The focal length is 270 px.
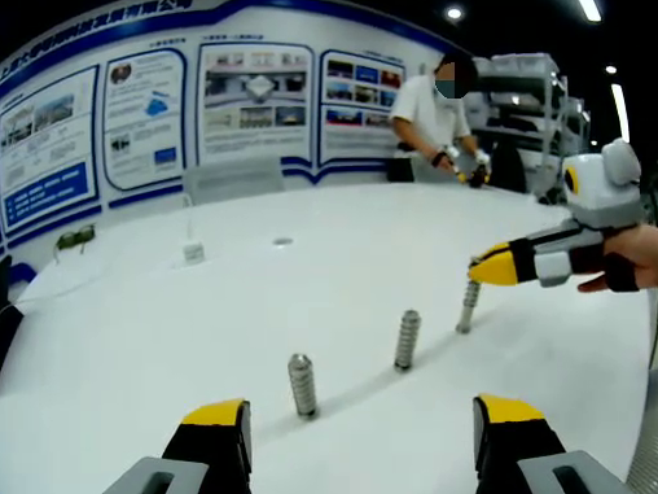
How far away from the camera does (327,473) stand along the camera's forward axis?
12.9 cm

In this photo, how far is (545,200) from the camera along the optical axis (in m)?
1.12

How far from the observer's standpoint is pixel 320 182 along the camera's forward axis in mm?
2453

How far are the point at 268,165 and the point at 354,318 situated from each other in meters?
0.99

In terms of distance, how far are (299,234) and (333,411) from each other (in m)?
0.43

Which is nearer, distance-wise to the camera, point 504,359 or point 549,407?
point 549,407

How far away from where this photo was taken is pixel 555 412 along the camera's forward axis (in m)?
0.14

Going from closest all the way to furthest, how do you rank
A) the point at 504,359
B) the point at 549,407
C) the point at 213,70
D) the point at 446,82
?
the point at 549,407 → the point at 504,359 → the point at 446,82 → the point at 213,70

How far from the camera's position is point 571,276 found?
36.3cm

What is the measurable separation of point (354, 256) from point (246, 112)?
1.95 meters

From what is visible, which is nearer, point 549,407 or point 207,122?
point 549,407

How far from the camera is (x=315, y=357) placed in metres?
0.24

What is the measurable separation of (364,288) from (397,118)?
128.9cm

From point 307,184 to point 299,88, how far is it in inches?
34.07

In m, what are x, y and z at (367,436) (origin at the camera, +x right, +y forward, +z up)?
(0.024, 0.155, -0.130)

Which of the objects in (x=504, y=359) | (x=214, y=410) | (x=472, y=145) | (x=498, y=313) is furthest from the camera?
(x=472, y=145)

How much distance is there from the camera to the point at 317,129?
2251 mm

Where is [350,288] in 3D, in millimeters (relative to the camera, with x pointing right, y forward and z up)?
(28, 355, -54)

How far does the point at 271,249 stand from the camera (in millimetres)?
494

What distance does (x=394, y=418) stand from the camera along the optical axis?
0.17 m

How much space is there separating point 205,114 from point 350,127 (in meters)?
1.29

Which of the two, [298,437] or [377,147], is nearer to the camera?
[298,437]

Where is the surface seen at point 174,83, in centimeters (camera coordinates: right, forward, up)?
(-118.4, 155.2, 124.0)
